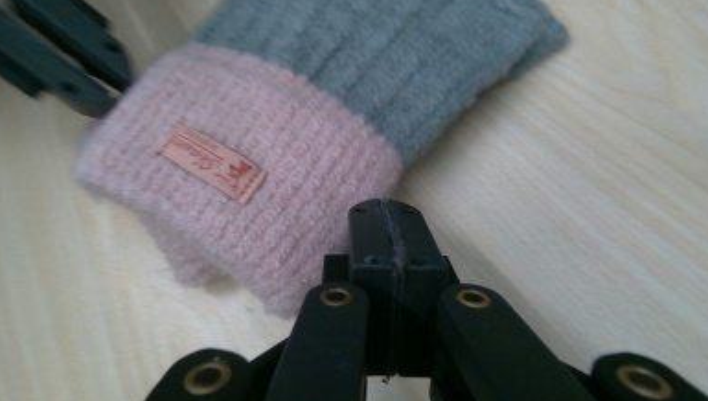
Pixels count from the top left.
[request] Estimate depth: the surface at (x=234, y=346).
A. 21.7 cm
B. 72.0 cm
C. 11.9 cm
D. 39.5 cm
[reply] C
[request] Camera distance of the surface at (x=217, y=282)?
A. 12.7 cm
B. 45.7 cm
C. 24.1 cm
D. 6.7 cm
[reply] A
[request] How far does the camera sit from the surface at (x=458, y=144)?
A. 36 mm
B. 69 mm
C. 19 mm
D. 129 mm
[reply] D
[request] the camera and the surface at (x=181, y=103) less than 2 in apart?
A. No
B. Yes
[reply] A
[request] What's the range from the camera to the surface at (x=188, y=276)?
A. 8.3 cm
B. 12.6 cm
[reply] B
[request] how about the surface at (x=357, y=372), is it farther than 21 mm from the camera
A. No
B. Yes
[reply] B
